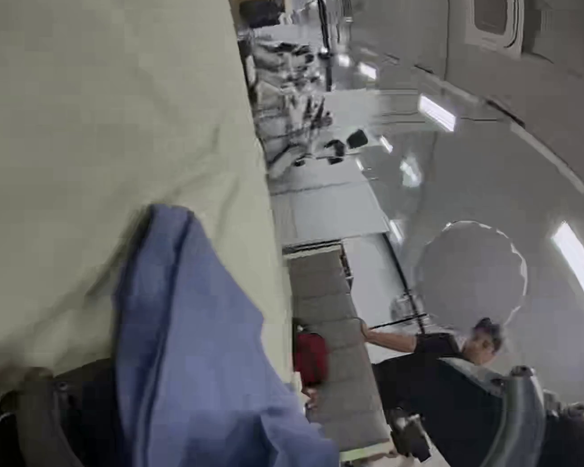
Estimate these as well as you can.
Between the point at (506,217) and the point at (312,156), the more distant from the lens is the point at (506,217).
The distance from the camera to the point at (426,108) comes out to 4.02 meters.
Of the point at (295,194) and the point at (354,426), the camera is farther from the point at (295,194).
The actual distance between the point at (498,167) and the point at (426,108) is close to 2.14 meters.
The point at (470,71) and the point at (354,426) are 6.75 meters apart.
From the viewpoint of this photo, the point at (498,167) is 4.22 meters away.
